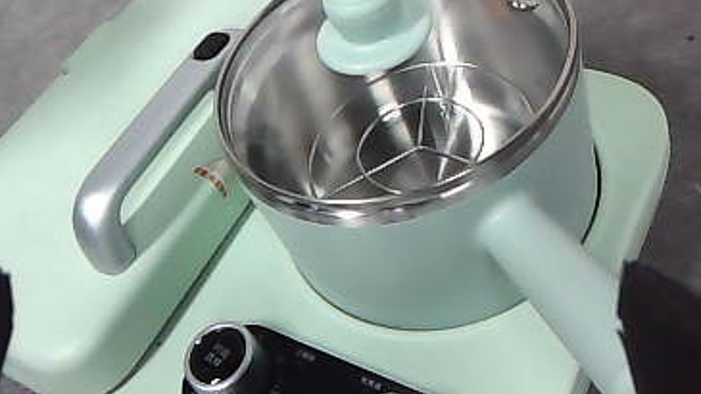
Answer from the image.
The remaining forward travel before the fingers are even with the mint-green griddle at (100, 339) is 22 cm.
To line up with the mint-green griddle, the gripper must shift left.
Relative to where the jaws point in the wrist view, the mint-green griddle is 17 cm down.
